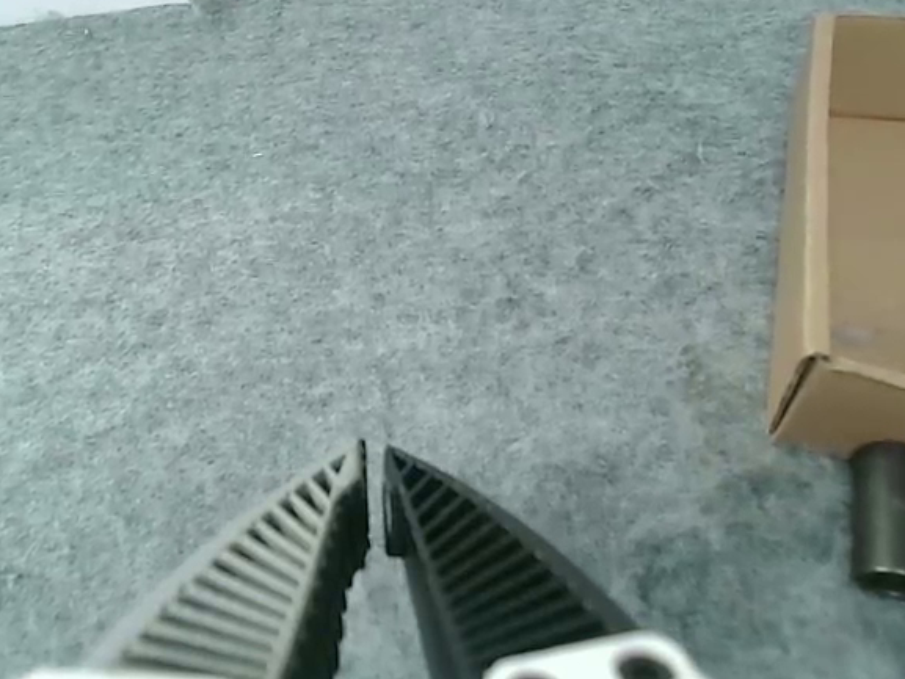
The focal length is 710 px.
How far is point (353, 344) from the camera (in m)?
0.21
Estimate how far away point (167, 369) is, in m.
0.22
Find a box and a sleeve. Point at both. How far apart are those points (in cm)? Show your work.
Box: pixel (819, 278), depth ~ 17.1 cm
Sleeve: pixel (897, 516), depth ~ 16.3 cm
Difference across the image ~ 5.7 cm
Depth difference = 17.1 - 16.3 = 0.8 cm
Straight-line distance = sqrt(difference across the image**2 + depth difference**2) = sqrt(5.7**2 + 0.8**2) = 5.8 cm
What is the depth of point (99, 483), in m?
0.20
